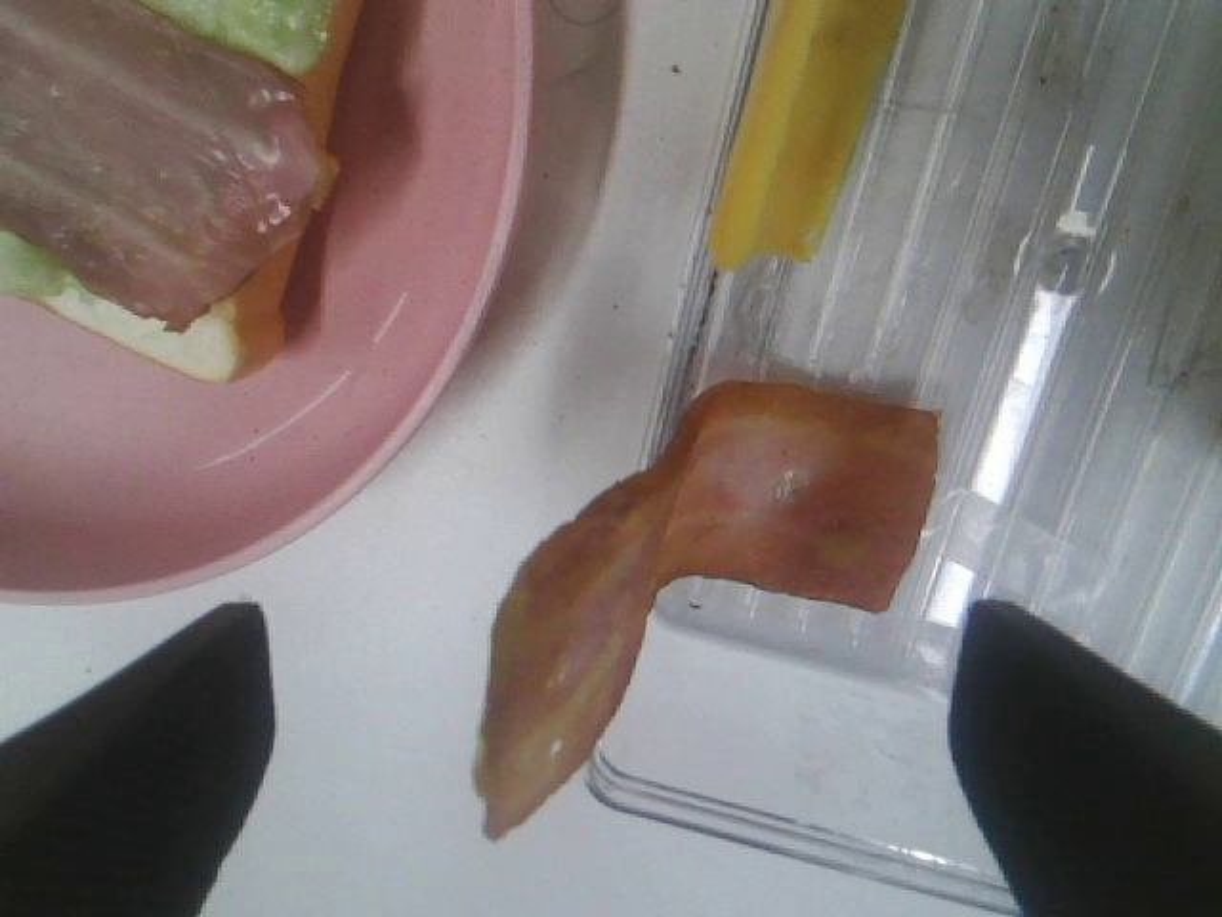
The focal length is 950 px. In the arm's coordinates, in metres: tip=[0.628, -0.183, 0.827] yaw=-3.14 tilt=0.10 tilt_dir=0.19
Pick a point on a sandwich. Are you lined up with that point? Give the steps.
Sandwich: pixel (167, 170)
Spot straight below the gripper: (619, 624)
Offset right in the picture ≈ -0.080 m
Offset up in the picture ≈ 0.051 m
Picture right, in the arm's axes = (cos(yaw), sin(yaw)) = (cos(-3.14), sin(-3.14)) = (-1.000, -0.002)
Picture up, in the arm's axes = (-sin(yaw), cos(yaw)) = (0.002, -1.000)
Move = offset right × picture right + offset up × picture up = -0.080 × (-1.000, -0.002) + 0.051 × (0.002, -1.000) = (0.080, -0.051) m
New position = tip + move = (0.628, -0.183) + (0.080, -0.051) = (0.708, -0.234) m
Distance to move = √(0.080² + (-0.051)²) = 0.095 m
Lined up (within 0.02 m)? 0.095 ≥ 0.02, so no
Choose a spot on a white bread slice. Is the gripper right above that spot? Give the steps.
White bread slice: pixel (235, 339)
Spot straight below the gripper: (619, 624)
Offset right in the picture ≈ -0.075 m
Offset up in the picture ≈ 0.021 m
Picture right, in the arm's axes = (cos(yaw), sin(yaw)) = (cos(-3.14), sin(-3.14)) = (-1.000, -0.002)
Picture up, in the arm's axes = (-sin(yaw), cos(yaw)) = (0.002, -1.000)
Move = offset right × picture right + offset up × picture up = -0.075 × (-1.000, -0.002) + 0.021 × (0.002, -1.000) = (0.075, -0.021) m
New position = tip + move = (0.628, -0.183) + (0.075, -0.021) = (0.703, -0.204) m
Distance to move = √(0.075² + (-0.021)²) = 0.078 m
Lined up (within 0.02 m)? 0.078 ≥ 0.02, so no
